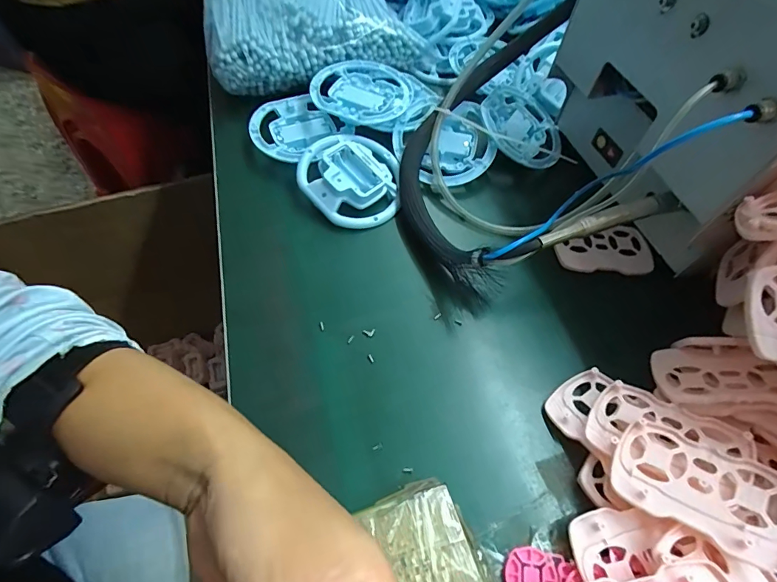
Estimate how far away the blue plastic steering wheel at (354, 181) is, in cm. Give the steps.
Opposite edges: (296, 178), (398, 178)
True span ≈ 9.8 cm
Apparent span = 398 - 296 = 102 px
Focal length ≈ 420 px
Distance = focal length × true span / apparent span = 420 × 9.8 / 102 = 40.4 cm
